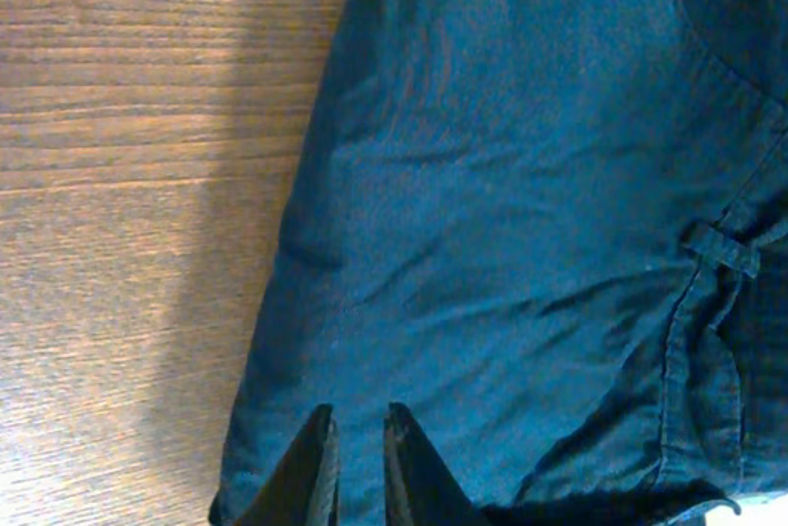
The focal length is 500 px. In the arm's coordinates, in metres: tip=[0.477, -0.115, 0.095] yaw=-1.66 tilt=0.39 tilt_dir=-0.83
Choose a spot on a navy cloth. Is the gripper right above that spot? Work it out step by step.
Navy cloth: pixel (564, 276)
Spot straight below the gripper: (305, 320)
Offset right in the picture: about 0.107 m
Offset up in the picture: about 0.008 m
Picture right, in the arm's axes = (cos(yaw), sin(yaw)) = (cos(-1.66), sin(-1.66)) = (-0.089, -0.996)
Picture up, in the arm's axes = (-sin(yaw), cos(yaw)) = (0.996, -0.089)
Move = offset right * picture right + offset up * picture up = 0.107 * (-0.089, -0.996) + 0.008 * (0.996, -0.089) = (-0.002, -0.107) m
Goal = tip + move = (0.477, -0.115) + (-0.002, -0.107) = (0.475, -0.222) m
Length of the move = sqrt((-0.002)^2 + (-0.107)^2) = 0.107 m
Lined up (within 0.02 m)? 0.107 >= 0.02, so no
